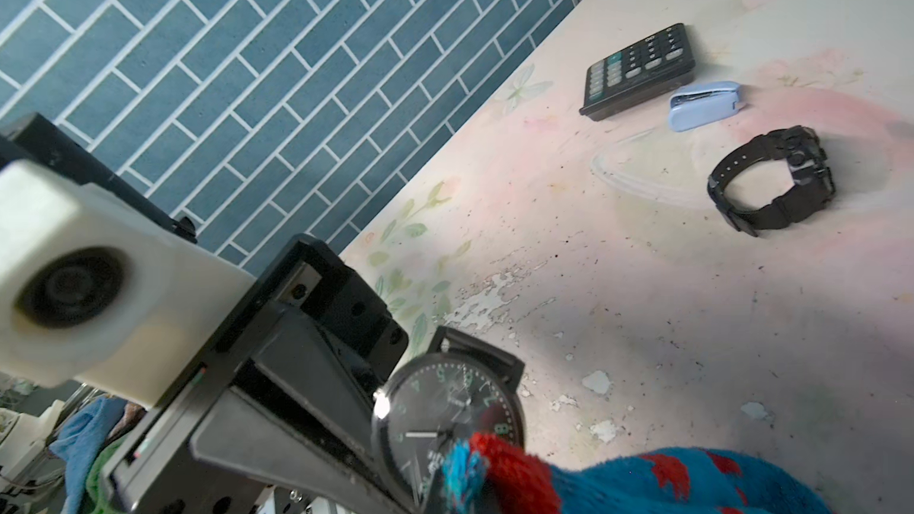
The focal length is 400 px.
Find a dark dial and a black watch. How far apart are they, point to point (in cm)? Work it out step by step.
Dark dial: at (448, 399), depth ~ 10.5 cm
Black watch: at (792, 144), depth ~ 28.4 cm
Difference across the image ~ 26.6 cm
Depth difference = 28.4 - 10.5 = 17.9 cm
Total distance = sqrt(difference across the image**2 + depth difference**2) = sqrt(26.6**2 + 17.9**2) = 32.1 cm
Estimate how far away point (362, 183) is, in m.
0.727
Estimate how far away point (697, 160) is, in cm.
38.3
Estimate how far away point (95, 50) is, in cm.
50.6
